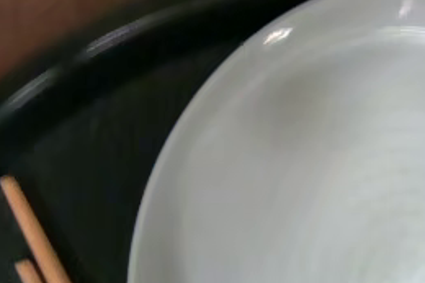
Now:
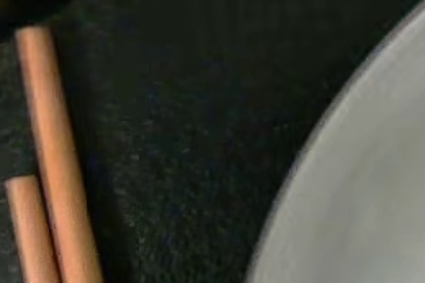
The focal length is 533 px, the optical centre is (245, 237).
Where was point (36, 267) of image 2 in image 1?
out of view
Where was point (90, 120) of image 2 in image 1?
[52, 219]
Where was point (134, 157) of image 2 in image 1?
[83, 233]
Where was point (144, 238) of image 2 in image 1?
[102, 277]
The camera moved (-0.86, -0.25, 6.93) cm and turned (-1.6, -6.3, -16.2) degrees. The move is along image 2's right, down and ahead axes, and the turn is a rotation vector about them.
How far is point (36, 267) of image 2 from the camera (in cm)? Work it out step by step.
In image 1: out of view, so can't triangulate
Depth ~ 9.3 cm
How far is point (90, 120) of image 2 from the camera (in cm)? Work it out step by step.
In image 1: (52, 219)
Lens distortion: small
Corrected for the turn = (52, 219) rotated by (1.6, 6.3, 16.2) degrees = (129, 162)
Disparity in y = 162 - 120 = 42 px
Pixels from centre = 162 - 237 = -75 px
Depth = (focal length * move down - pixels from centre * move ahead) / disparity = (533 * (-0.25) - (-75) * 6.93) / 42 = (-133.25 - (-519.75)) / 42 = 386.5 / 42 = 9.2 cm
